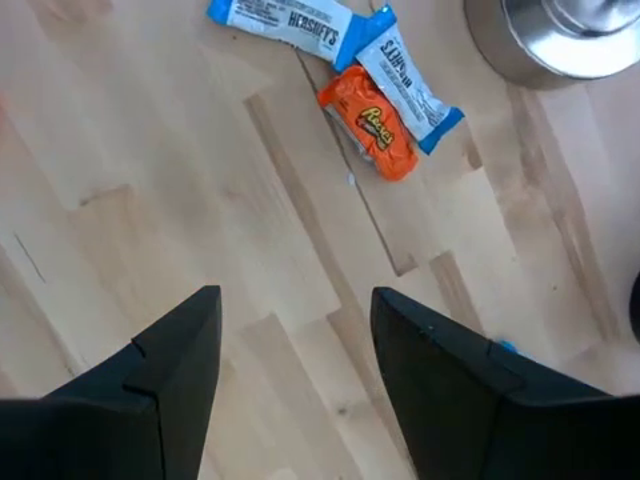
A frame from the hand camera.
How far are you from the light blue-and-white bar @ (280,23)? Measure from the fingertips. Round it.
20 cm

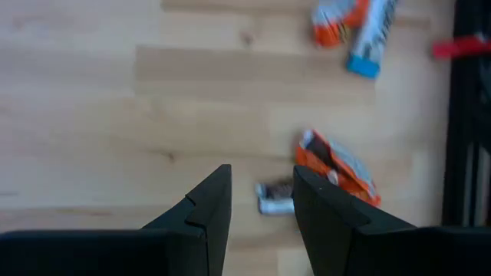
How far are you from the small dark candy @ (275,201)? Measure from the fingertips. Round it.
11 cm

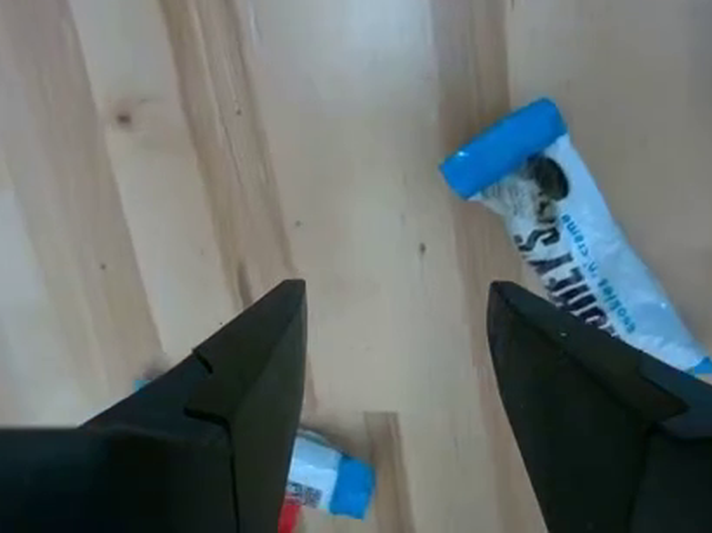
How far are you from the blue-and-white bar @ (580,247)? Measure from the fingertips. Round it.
6 cm

